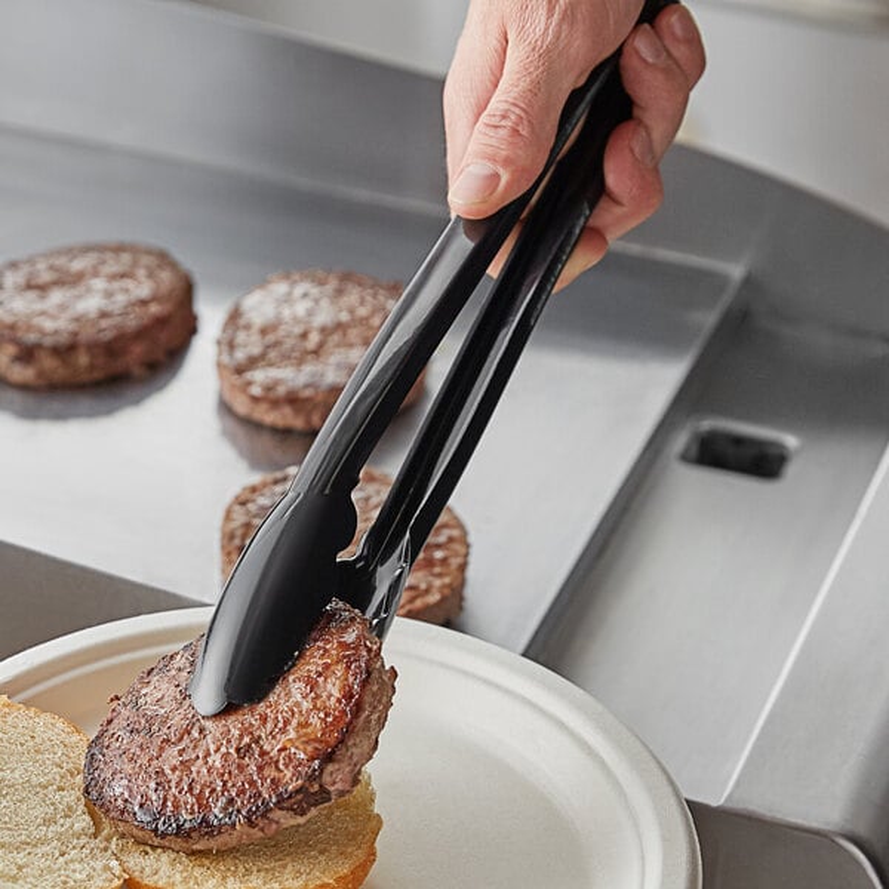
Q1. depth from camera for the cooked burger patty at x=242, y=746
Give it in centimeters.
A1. 71.9 centimeters

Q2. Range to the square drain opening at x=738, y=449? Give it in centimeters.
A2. 120.4 centimeters

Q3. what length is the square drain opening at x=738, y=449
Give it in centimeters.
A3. 4.9 centimeters

